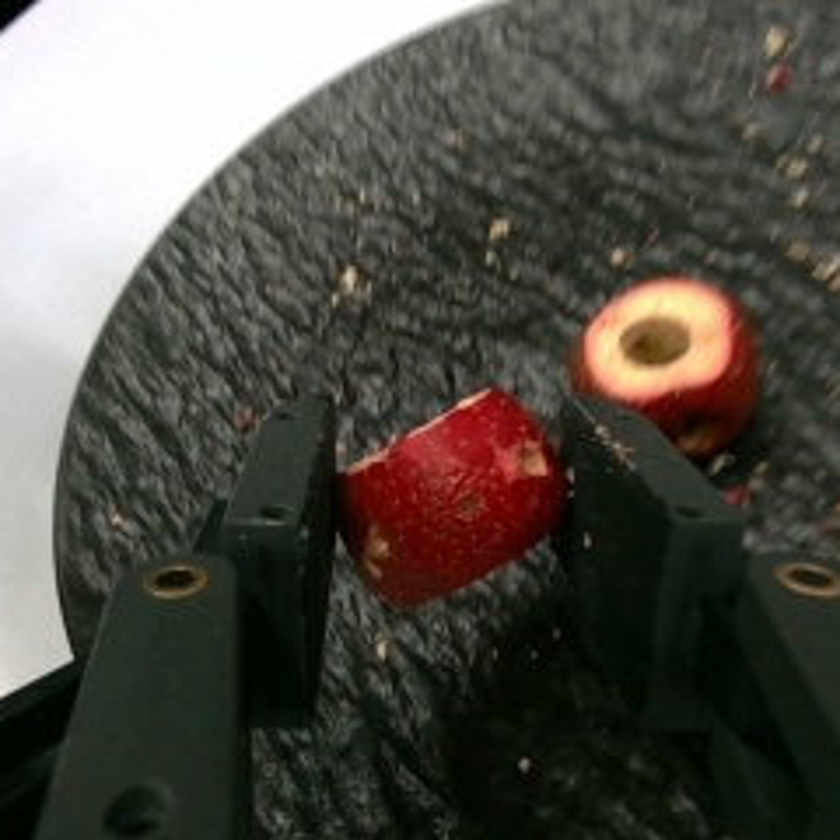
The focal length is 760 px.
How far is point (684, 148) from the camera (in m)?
0.162
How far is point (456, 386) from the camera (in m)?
0.158
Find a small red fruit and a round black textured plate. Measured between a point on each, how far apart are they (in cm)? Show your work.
Small red fruit: at (449, 498), depth ≈ 9.5 cm
Round black textured plate: at (565, 152), depth ≈ 17.7 cm
Gap across the image ≈ 8.0 cm
Depth gap = 17.7 - 9.5 = 8.2 cm
Total distance = √(gap across the image² + depth gap²) = √(8.0² + 8.2²) = 11.5 cm
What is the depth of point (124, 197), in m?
0.273
